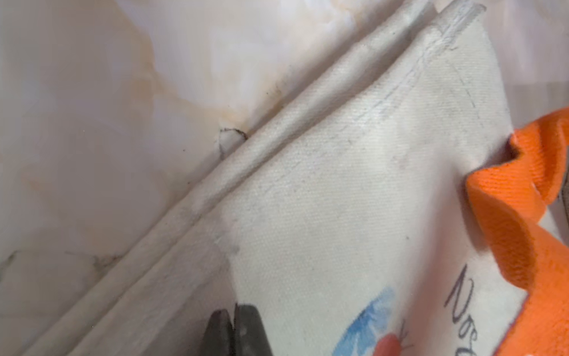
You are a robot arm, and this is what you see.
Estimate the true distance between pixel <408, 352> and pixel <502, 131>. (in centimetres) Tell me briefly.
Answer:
Pixel <408, 352> and pixel <502, 131> are 9.0 centimetres apart.
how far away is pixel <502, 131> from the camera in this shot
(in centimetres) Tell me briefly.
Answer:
Measured from the camera, pixel <502, 131> is 17.1 centimetres away.
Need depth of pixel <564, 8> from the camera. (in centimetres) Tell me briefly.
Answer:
The distance from the camera to pixel <564, 8> is 34.1 centimetres.
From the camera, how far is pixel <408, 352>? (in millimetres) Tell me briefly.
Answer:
Pixel <408, 352> sits 147 millimetres from the camera.
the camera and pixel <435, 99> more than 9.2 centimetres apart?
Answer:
yep
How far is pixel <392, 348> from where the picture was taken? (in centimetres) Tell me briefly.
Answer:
Along the camera's viewing axis, pixel <392, 348> is 14.2 centimetres out.
